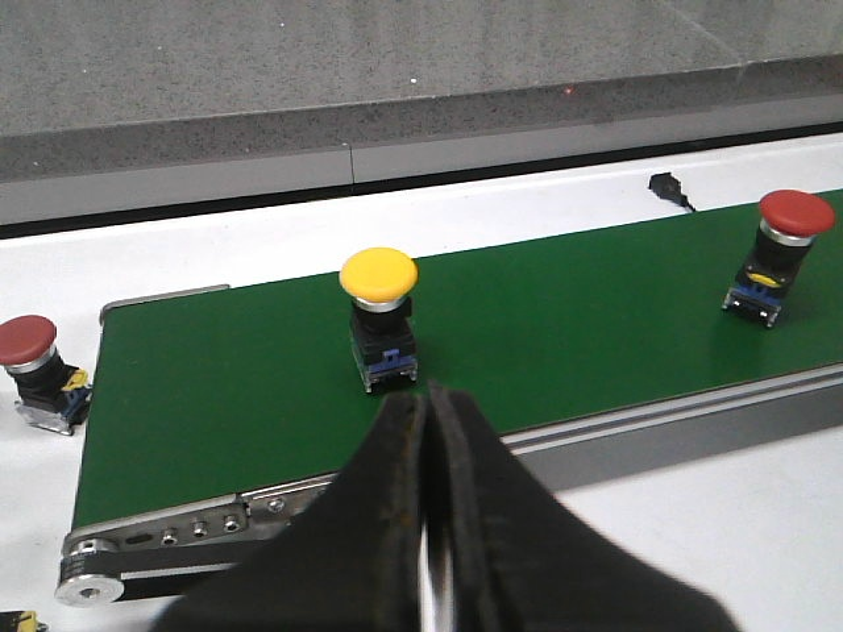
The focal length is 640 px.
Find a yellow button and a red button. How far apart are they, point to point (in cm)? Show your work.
Yellow button: at (378, 275), depth: about 31.2 cm
Red button: at (797, 213), depth: about 34.0 cm
Difference in the image plane: about 21.9 cm
Depth difference = 34.0 - 31.2 = 2.8 cm
Straight-line distance = sqrt(difference in the image plane^2 + depth difference^2) = sqrt(21.9^2 + 2.8^2) = 22.1 cm
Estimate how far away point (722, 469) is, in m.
0.40
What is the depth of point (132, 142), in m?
0.53
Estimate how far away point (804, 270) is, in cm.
42.4
